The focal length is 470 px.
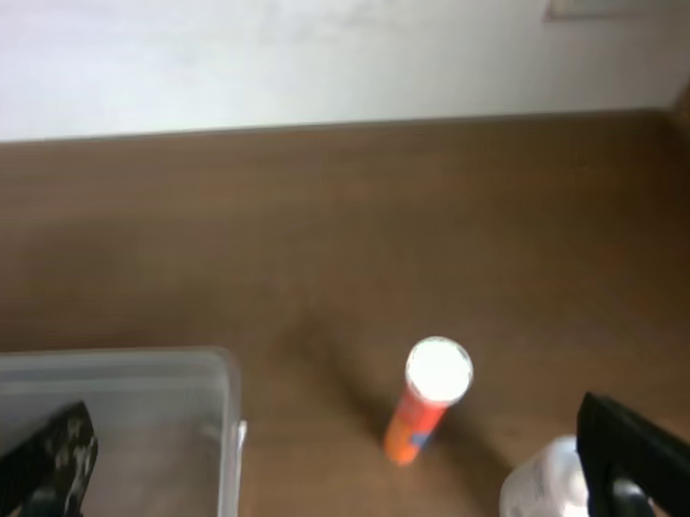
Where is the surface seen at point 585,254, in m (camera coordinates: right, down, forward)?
(0.252, -0.004, 0.503)

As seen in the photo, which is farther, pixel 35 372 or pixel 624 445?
pixel 35 372

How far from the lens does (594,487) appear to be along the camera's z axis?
0.284 ft

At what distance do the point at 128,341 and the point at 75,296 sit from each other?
8.0 cm

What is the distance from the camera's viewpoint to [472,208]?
53.7cm

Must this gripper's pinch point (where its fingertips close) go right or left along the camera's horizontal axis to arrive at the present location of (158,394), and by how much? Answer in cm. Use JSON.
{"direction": "left", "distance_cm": 13.1}

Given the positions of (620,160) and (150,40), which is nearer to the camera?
(150,40)

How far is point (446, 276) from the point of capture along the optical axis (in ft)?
1.547

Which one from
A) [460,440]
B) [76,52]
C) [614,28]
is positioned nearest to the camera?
[460,440]

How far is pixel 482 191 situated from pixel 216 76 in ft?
1.132

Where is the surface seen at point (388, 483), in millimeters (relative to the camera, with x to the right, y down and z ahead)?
(32, 164, 342)

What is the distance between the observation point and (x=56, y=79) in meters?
0.516

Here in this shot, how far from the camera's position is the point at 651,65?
2.102 ft

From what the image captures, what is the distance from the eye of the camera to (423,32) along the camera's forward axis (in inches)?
21.78

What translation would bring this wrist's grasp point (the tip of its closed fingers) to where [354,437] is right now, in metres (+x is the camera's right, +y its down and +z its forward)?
(0.013, 0.104, 0.267)

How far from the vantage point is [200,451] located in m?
0.346

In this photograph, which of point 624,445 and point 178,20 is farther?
point 178,20

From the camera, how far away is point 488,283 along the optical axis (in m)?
0.468

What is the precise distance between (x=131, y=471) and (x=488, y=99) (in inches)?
23.54

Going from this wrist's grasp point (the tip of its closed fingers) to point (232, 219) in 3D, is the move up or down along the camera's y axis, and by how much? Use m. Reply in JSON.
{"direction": "up", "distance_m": 0.078}

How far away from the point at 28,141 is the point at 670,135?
85.4 centimetres

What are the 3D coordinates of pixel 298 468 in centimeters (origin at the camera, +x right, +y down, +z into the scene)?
(-3.5, 15.6, 34.4)

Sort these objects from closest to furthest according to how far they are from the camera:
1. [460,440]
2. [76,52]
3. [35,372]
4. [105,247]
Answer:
[35,372] < [460,440] < [105,247] < [76,52]

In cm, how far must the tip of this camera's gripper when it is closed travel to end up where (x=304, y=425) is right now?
28.8

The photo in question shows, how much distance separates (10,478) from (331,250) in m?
0.420

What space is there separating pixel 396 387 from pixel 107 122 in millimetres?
477

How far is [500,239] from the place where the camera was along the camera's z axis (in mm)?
509
